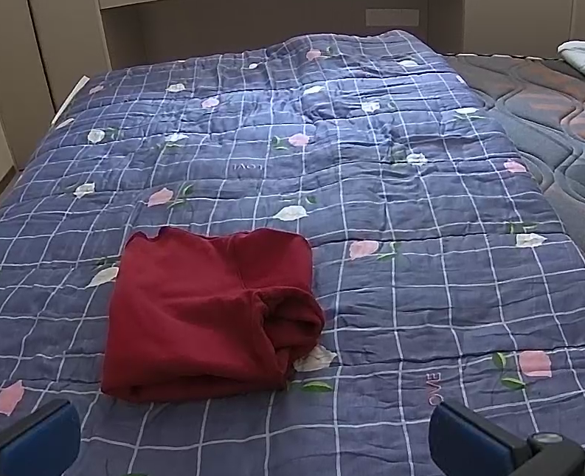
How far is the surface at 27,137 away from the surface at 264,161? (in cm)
157.8 centimetres
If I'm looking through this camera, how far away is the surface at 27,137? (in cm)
210.2 centimetres
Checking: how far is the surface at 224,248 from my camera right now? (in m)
0.712 metres
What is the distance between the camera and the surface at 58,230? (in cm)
82.9 centimetres
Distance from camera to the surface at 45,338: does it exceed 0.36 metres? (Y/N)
Y
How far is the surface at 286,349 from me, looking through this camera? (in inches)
22.3 inches
